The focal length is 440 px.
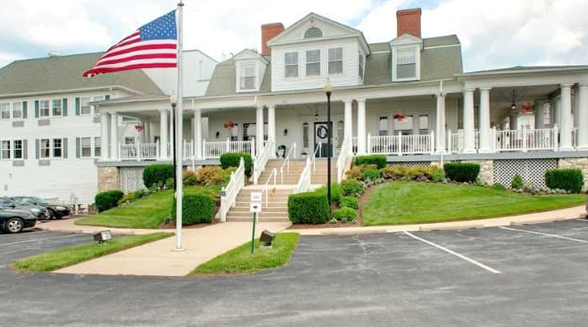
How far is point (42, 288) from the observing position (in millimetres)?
7402

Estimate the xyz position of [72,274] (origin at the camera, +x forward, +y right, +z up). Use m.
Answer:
(8.40, -4.23, -2.11)

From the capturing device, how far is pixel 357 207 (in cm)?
1614

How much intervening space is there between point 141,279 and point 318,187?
1135cm

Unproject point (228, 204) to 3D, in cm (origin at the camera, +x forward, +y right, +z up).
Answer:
(1724, -257, -160)

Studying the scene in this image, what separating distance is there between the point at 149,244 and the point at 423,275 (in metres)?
7.50

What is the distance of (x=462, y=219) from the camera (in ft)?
48.6

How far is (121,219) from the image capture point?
62.1 ft

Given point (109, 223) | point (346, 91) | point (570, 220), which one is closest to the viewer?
point (570, 220)

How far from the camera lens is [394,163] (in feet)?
69.9

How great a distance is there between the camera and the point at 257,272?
26.6 feet

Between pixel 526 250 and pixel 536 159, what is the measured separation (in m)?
11.8

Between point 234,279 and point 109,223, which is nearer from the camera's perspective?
point 234,279

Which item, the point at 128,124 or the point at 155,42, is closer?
the point at 155,42

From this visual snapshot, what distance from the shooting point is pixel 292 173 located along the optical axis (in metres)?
20.9

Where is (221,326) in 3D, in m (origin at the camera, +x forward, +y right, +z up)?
(5.23, -0.87, -1.94)

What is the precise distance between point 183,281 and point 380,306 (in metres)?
3.53

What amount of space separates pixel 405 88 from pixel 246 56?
10311 millimetres

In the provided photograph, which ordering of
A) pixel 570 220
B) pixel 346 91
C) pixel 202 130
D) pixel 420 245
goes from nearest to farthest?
1. pixel 420 245
2. pixel 570 220
3. pixel 346 91
4. pixel 202 130

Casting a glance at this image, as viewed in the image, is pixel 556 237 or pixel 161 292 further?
pixel 556 237

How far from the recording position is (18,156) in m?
34.9

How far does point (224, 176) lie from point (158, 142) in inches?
262

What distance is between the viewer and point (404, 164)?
69.7 feet
